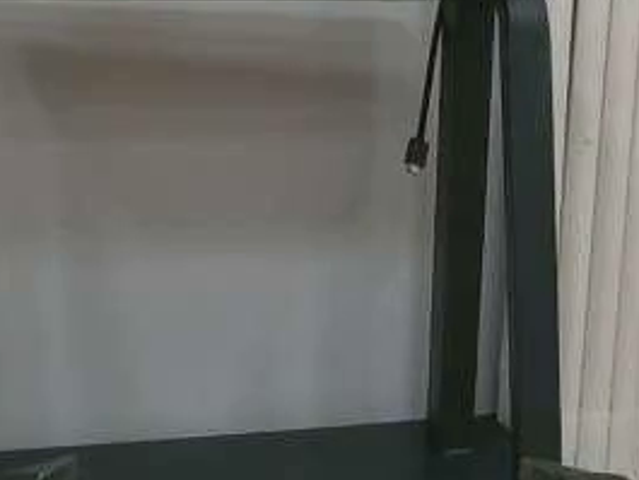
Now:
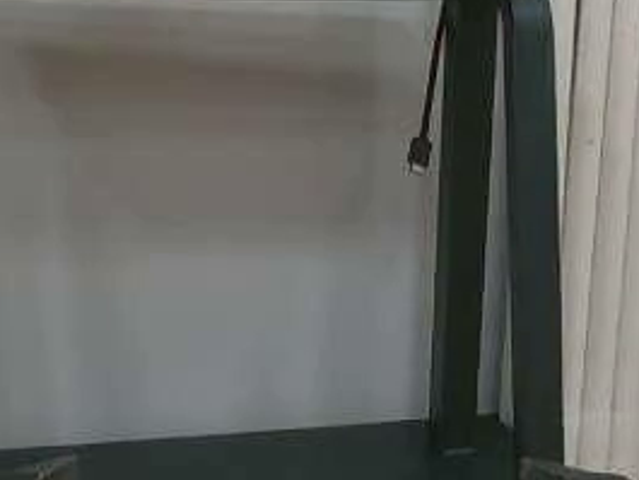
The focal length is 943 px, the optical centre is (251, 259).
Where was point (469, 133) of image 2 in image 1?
[466, 133]
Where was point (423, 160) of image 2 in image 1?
[420, 160]
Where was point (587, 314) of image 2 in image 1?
[585, 314]
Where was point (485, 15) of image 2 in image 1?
[482, 15]
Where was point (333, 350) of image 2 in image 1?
[331, 351]
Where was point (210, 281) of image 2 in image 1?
[208, 281]
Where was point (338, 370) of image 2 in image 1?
[336, 370]
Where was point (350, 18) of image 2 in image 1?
[347, 18]
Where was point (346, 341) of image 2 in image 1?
[344, 341]
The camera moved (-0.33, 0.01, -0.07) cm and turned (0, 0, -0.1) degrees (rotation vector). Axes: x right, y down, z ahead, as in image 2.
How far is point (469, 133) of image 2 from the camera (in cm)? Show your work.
Same point in image 1: (466, 133)
Lens distortion: small
Without the rotation = (466, 133) rotated by (0, 0, 0.1) degrees = (466, 133)
Shift in x = 466 - 469 = -3 px, too small to triangulate
Depth by eye ≈ 92.8 cm
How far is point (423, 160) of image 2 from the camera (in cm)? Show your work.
Same point in image 1: (420, 160)
Lens distortion: small
Without the rotation = (420, 160) rotated by (0, 0, 0.1) degrees = (420, 160)
Shift in x = 420 - 423 = -3 px, too small to triangulate
Depth by eye ≈ 90.6 cm
